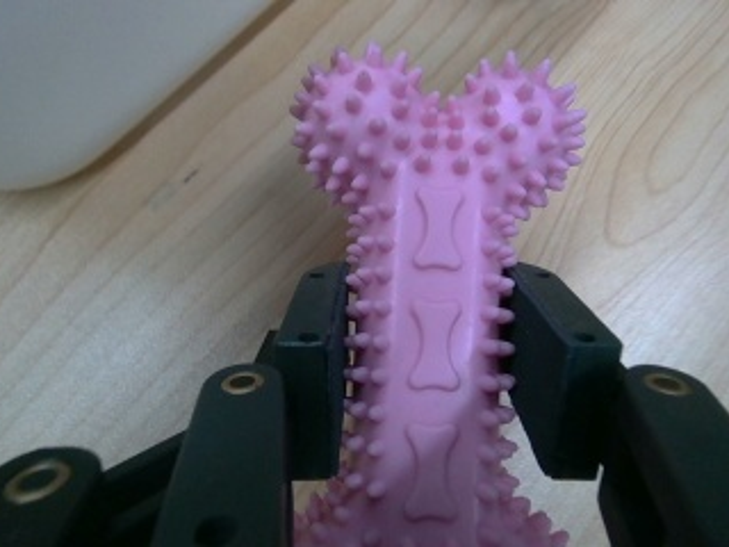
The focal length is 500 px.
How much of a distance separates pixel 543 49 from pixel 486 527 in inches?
5.59

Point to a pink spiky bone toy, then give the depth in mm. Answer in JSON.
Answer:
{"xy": [438, 229], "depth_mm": 86}

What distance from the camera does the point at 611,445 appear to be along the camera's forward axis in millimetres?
72

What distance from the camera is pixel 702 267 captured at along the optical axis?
13.9 centimetres

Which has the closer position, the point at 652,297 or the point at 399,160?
the point at 399,160

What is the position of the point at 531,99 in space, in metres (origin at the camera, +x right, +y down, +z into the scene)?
(0.030, -0.032, 0.089)

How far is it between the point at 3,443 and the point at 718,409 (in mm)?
158

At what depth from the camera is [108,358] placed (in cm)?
13.5

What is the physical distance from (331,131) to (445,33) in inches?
3.58

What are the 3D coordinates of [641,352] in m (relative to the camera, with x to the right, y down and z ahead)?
(0.077, 0.022, 0.134)

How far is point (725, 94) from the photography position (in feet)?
0.498

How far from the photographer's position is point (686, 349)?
0.134m

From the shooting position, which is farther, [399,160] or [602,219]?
[602,219]

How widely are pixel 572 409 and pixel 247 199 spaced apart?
0.347 ft

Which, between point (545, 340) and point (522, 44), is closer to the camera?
point (545, 340)

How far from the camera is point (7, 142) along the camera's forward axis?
118 mm

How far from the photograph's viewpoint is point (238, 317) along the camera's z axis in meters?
0.138

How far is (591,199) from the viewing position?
0.144 meters
